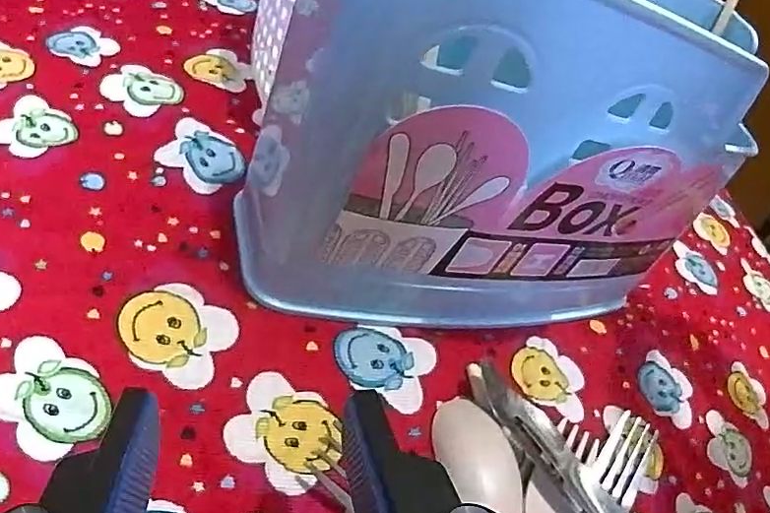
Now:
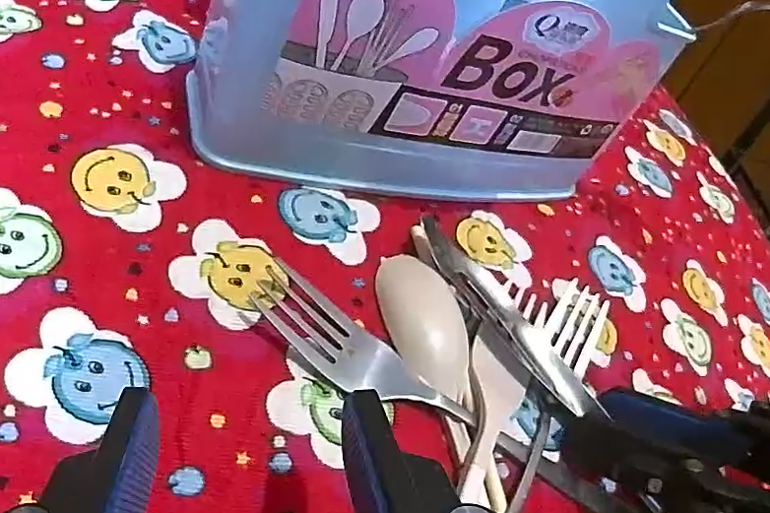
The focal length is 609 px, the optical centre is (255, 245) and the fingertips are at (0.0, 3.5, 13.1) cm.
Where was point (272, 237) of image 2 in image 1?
[328, 389]
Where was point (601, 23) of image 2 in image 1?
[673, 160]
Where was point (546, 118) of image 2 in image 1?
[607, 246]
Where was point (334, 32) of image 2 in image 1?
[401, 184]
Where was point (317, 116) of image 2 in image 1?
[376, 261]
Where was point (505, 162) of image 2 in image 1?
[563, 287]
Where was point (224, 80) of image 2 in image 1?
[279, 217]
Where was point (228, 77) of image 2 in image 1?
[284, 216]
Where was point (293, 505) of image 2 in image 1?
out of view
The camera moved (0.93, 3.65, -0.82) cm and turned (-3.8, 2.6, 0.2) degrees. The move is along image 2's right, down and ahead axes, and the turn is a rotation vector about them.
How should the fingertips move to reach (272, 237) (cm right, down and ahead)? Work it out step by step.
Match in image 1: (328, 389)
Lens distortion: small
Without the rotation = (328, 389) rotated by (3.8, -2.6, -0.2) degrees = (300, 346)
Disparity in y = 346 − 237 = 109 px
Pixels from centre = 346 − 245 = 101 px
Depth = (focal length × move down − pixels from centre × move ahead) ÷ disparity = (609 × 3.65 − 101 × (-0.82)) ÷ 109 = (2222.85 − (-82.82)) ÷ 109 = 2305.67 ÷ 109 = 21.2 cm
Right of the camera = (x − centre x) × depth ÷ focal length = (272 − 255) × 21.2 ÷ 609 = 0.6 cm
Down from the camera = (y − centre y) × depth ÷ focal length = (237 − 245) × 21.2 ÷ 609 = -0.3 cm
Offset = (right, down, depth) − fingertips = (0.6, -0.3, 21.2) − (0.0, 3.5, 13.1) = (0.6, -3.8, 8.1) cm
If I closed now, would that point be between the fingertips? no
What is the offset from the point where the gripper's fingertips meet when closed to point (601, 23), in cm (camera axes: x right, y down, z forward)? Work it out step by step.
Match in image 1: (673, 160)
Lens distortion: too large to triangulate
Estimated depth ≈ 17.8 cm
Right of the camera ≈ 12.1 cm
Down from the camera ≈ -7.8 cm
Offset = (right, down, depth) − fingertips = (12.1, -7.8, 17.8) − (0.0, 3.5, 13.1) = (12.1, -11.3, 4.7) cm
If I closed now, would that point be between the fingertips? no
